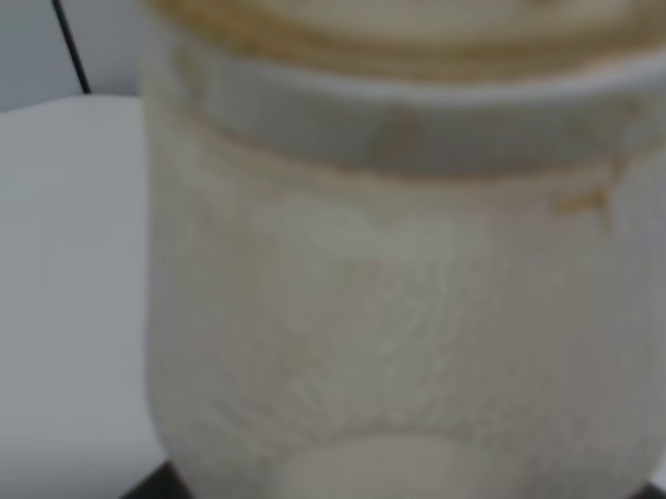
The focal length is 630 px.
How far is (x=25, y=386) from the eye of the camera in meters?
0.213

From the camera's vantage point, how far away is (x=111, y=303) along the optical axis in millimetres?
244

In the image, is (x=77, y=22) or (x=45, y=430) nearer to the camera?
(x=45, y=430)

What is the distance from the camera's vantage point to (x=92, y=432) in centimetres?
20.3

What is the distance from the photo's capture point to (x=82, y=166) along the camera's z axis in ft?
1.005

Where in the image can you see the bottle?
(394, 313)

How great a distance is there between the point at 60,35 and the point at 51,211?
6.10 inches

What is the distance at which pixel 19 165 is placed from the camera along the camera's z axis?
0.995 ft

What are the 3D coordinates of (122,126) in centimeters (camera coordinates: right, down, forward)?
(-11.1, -6.3, 33.7)

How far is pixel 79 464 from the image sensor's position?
19.5 cm

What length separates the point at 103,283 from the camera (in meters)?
0.251

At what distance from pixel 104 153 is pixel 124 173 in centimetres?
2.0

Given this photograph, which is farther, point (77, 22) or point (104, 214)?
point (77, 22)

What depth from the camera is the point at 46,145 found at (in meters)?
0.318

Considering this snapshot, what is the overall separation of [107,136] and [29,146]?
0.037 metres

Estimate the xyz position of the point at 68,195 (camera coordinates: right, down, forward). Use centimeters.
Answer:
(-11.9, -2.3, 28.8)
